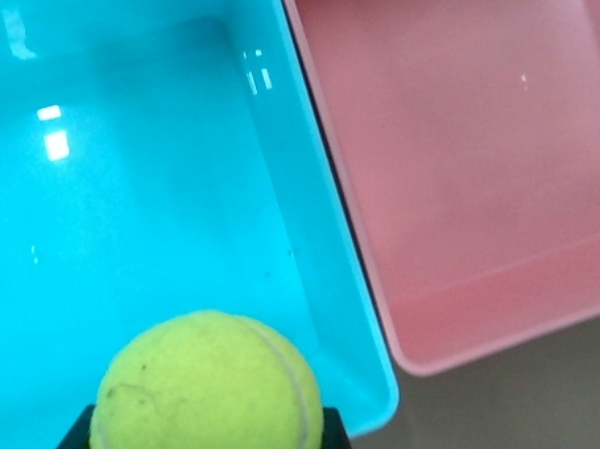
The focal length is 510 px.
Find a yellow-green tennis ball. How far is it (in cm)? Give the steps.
Pixel: (206, 428)
Edges: (91, 435), (321, 435)
Span in pixels = 321 - 91 = 230 px
Actual span ≈ 5.9 cm
Distance from the camera = focal length * actual span / span in pixels = 510 * 5.9 / 230 = 13.1 cm
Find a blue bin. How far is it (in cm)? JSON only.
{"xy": [77, 158], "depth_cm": 30.6}
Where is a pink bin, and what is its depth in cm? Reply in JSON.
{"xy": [487, 62], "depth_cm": 32.7}
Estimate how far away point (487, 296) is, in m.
0.310
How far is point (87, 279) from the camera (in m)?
0.306
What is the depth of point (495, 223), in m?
0.326
